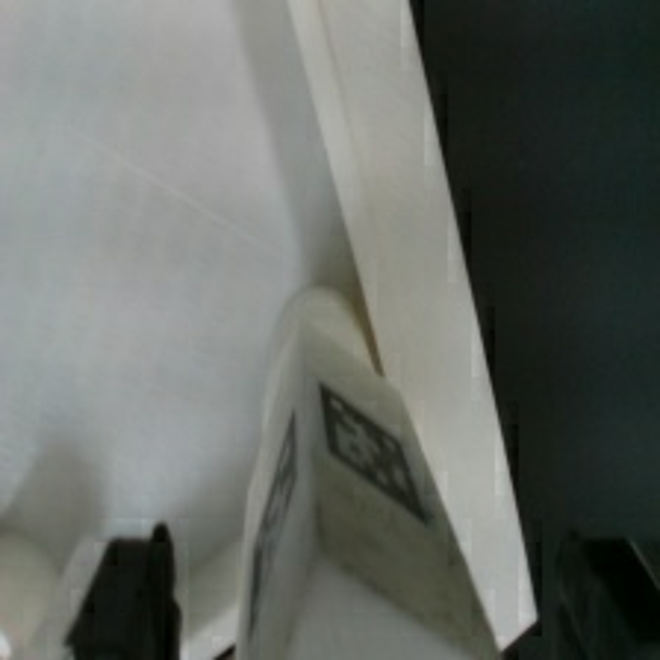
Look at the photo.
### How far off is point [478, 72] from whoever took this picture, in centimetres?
14.4

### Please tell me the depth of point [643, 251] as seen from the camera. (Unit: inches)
6.1

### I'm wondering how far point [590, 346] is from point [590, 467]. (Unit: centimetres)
2.6

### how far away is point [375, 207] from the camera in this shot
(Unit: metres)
0.121

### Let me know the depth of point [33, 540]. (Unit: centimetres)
14.2

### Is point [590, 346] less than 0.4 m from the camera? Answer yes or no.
Yes

